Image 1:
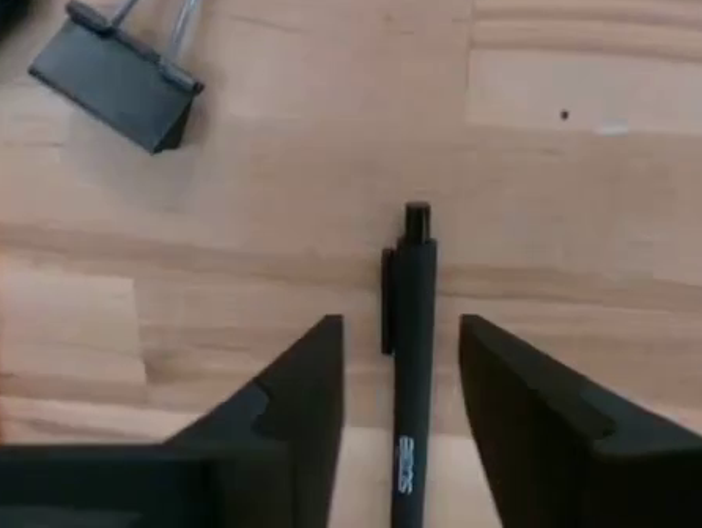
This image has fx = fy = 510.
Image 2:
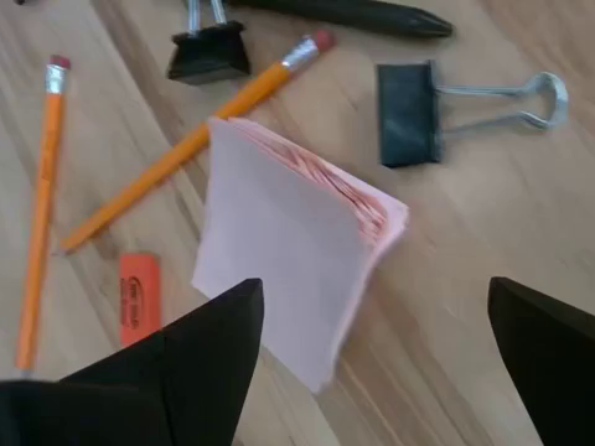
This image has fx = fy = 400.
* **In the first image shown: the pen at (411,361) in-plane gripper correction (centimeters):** 0.3 to the right, 2.0 down
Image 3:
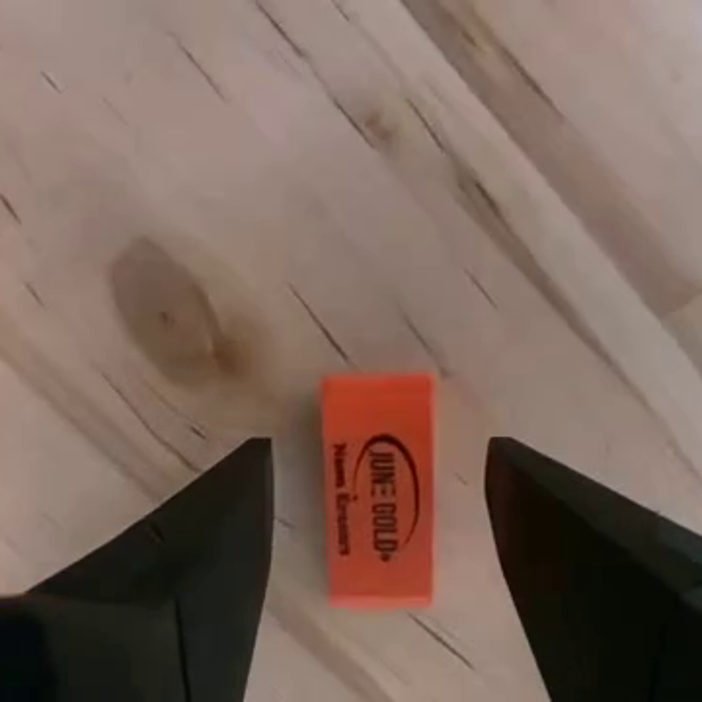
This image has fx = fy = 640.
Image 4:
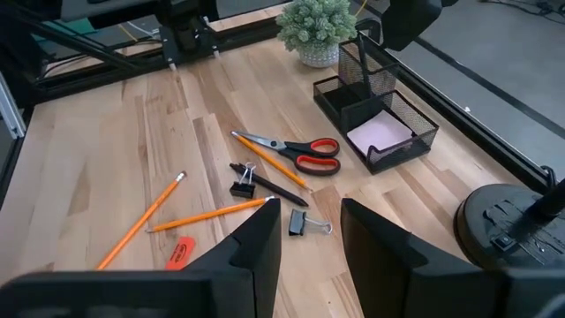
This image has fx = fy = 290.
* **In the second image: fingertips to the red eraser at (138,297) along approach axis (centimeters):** 6.7
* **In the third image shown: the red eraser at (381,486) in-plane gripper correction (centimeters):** 0.2 to the left, 0.3 down
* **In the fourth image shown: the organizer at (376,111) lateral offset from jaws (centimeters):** 13.5 to the right
